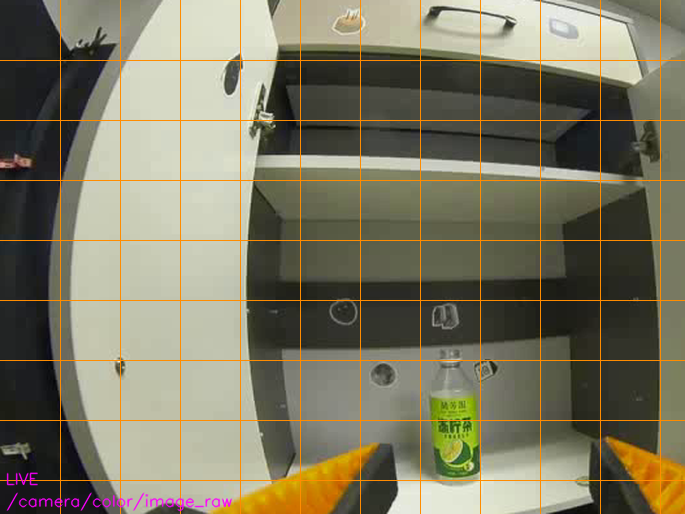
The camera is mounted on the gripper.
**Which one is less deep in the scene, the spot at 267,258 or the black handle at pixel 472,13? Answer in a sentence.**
Comparing the spot at 267,258 with the black handle at pixel 472,13, the nearer to the camera is the black handle at pixel 472,13.

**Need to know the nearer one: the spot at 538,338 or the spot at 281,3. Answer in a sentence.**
Out of the spot at 538,338 and the spot at 281,3, closest to the camera is the spot at 281,3.

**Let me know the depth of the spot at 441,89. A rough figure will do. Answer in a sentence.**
In camera coordinates, the spot at 441,89 has a depth of 0.54 m.

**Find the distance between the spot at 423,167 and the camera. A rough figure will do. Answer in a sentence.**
From the lens, the spot at 423,167 is about 0.46 m away.

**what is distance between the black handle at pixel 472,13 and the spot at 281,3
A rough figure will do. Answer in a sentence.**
In the real scene, the black handle at pixel 472,13 and the spot at 281,3 are separated by 0.26 m, point to point.

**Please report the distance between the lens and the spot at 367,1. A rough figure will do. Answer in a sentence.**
The depth of the spot at 367,1 is 0.46 m.

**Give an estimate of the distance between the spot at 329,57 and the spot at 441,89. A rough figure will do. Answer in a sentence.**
The straight-line distance between the spot at 329,57 and the spot at 441,89 is 0.17 m.

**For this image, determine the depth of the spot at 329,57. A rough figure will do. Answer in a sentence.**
Relative to the camera, the spot at 329,57 sits at a depth of 0.48 m.

